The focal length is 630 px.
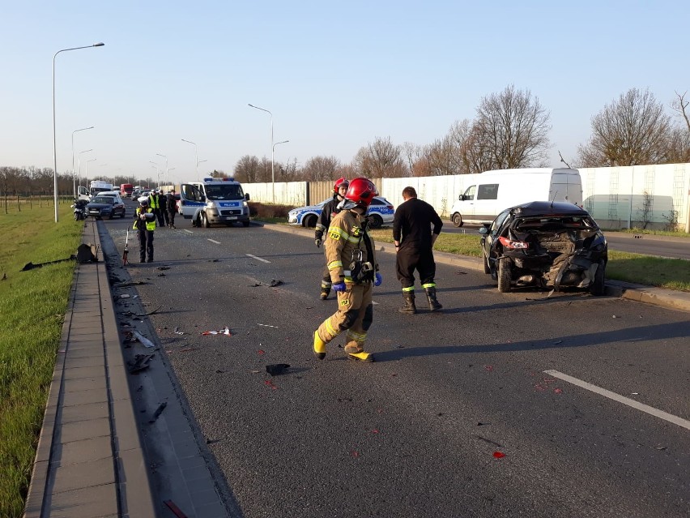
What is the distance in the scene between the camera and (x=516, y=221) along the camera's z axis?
10617mm

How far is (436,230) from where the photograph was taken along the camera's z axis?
358 inches

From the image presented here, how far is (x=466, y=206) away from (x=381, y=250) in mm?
12513

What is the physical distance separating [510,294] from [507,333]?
3037 mm

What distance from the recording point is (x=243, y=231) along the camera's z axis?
1091 inches

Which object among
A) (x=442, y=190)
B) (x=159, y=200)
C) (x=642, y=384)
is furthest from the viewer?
(x=442, y=190)

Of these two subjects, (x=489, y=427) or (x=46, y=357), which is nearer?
(x=489, y=427)

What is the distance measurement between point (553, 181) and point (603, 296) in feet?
54.8

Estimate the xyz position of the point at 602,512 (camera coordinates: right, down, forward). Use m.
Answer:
(1.40, 1.38, 3.40)

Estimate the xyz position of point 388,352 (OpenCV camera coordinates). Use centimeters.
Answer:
(47, 102, 686)

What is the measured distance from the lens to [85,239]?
22.5 meters

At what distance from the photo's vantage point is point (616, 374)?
5945 millimetres

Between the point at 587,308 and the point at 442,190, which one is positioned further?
the point at 442,190

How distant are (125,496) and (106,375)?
2394 mm

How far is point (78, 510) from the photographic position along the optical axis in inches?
127

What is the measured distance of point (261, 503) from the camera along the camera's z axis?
3.57m

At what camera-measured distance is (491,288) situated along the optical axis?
1132cm

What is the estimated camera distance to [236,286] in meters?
11.8

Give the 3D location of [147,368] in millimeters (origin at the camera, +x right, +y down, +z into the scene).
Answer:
(-1985, 1100, 6297)

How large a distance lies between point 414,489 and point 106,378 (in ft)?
10.2

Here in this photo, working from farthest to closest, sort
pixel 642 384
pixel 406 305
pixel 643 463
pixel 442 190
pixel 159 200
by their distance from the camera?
pixel 442 190
pixel 159 200
pixel 406 305
pixel 642 384
pixel 643 463

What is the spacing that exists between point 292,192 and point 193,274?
142ft

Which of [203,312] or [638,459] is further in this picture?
[203,312]
